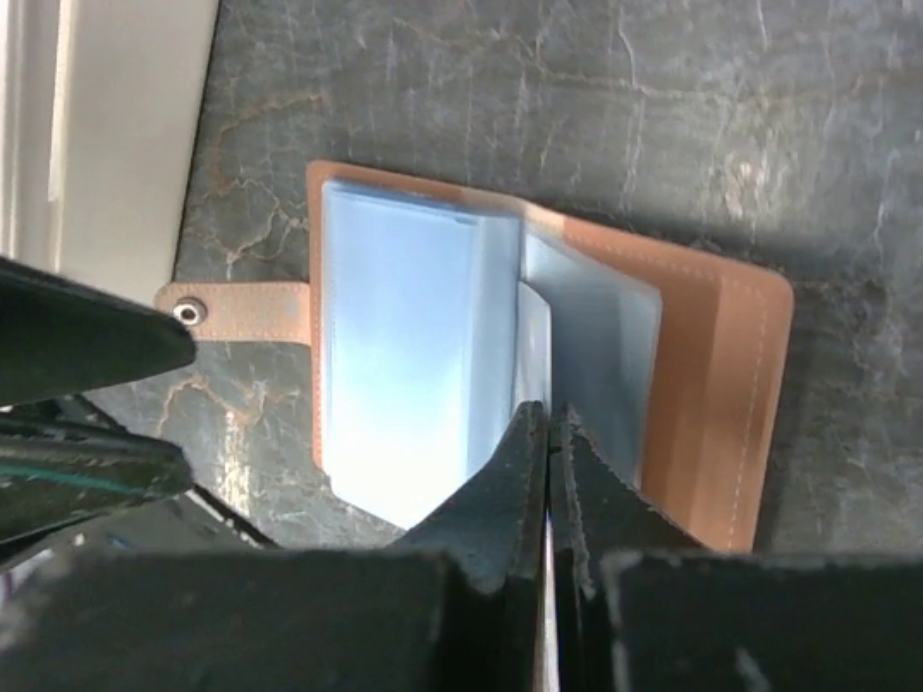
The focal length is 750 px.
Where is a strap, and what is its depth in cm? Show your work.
Location: (226, 311)
Endpoints: (233, 284), (233, 340)
Apparent size = 340 − 284 = 56 px
Real size ≈ 2.1 cm
Distance from the camera = focal length × real size / apparent size = 750 × 2.1 / 56 = 28.1 cm
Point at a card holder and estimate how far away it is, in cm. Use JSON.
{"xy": [726, 299], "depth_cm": 15.6}
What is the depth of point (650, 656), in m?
0.032
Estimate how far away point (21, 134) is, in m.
0.217
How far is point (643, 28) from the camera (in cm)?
16.1
